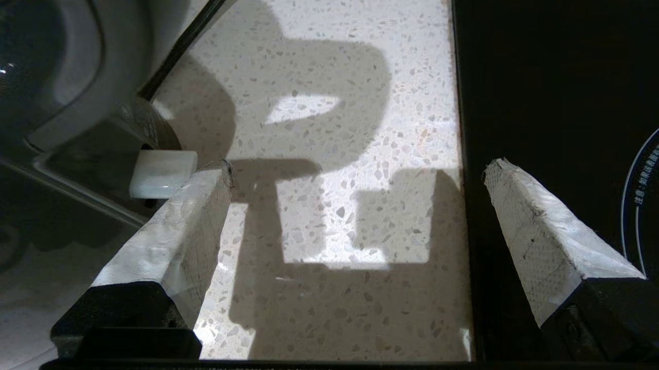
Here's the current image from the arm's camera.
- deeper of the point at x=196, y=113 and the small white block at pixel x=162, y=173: the point at x=196, y=113
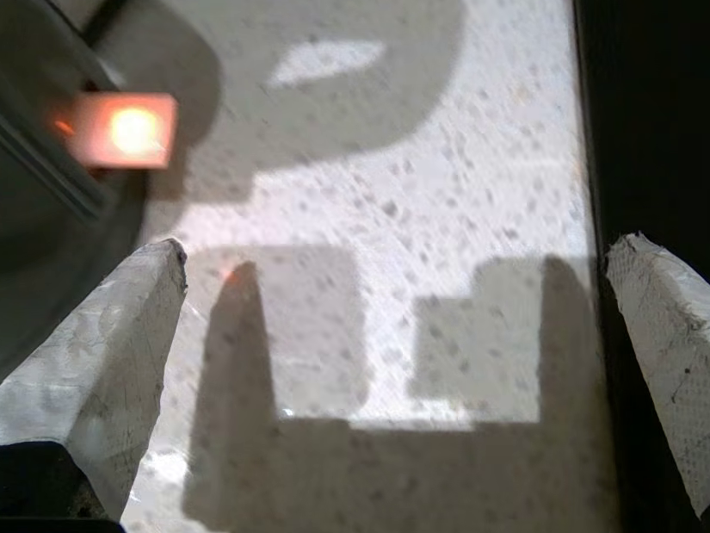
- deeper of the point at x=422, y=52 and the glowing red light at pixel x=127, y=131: the point at x=422, y=52
